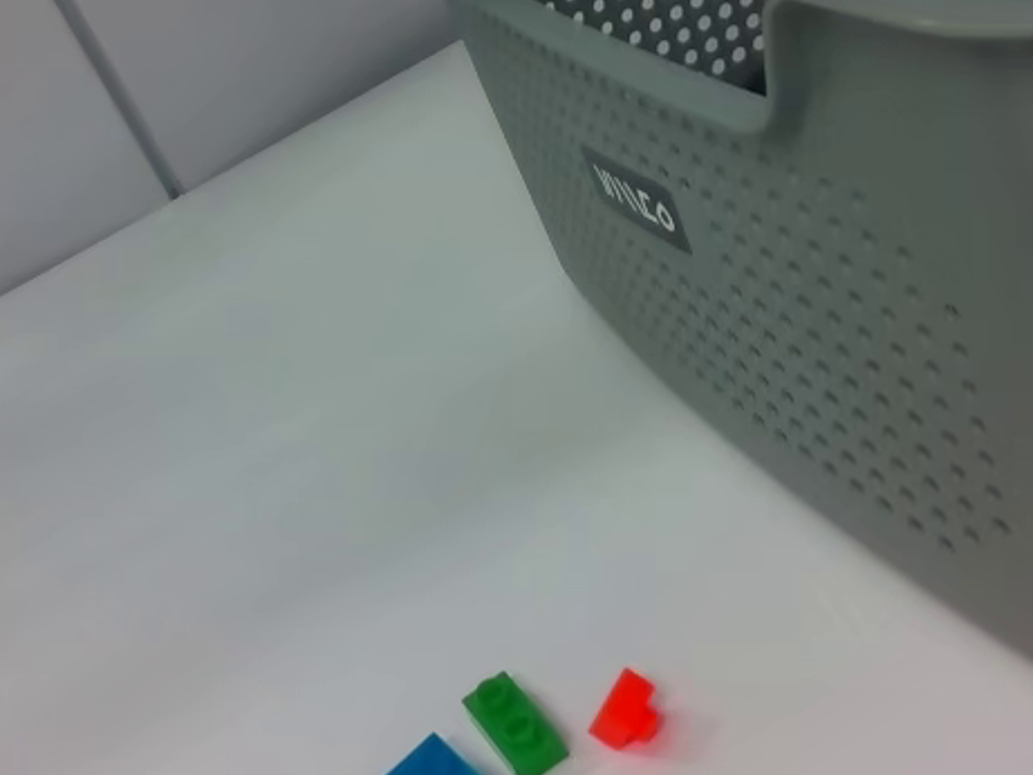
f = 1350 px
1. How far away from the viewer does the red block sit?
36.5 cm.
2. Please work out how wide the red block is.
1.5 cm.
